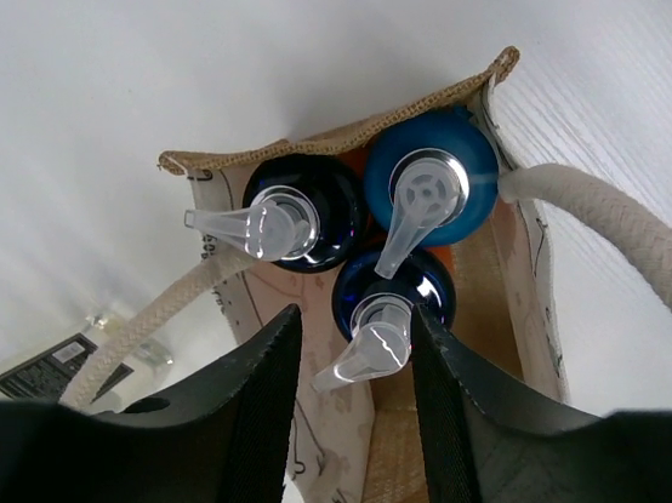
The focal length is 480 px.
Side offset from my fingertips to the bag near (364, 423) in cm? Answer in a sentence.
It comes to 0.3 cm right.
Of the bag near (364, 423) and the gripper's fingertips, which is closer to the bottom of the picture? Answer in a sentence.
The bag near (364, 423) is nearer the bottom of the picture than the gripper's fingertips.
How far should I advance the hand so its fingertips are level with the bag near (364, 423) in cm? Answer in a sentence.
It's 2.8 cm.
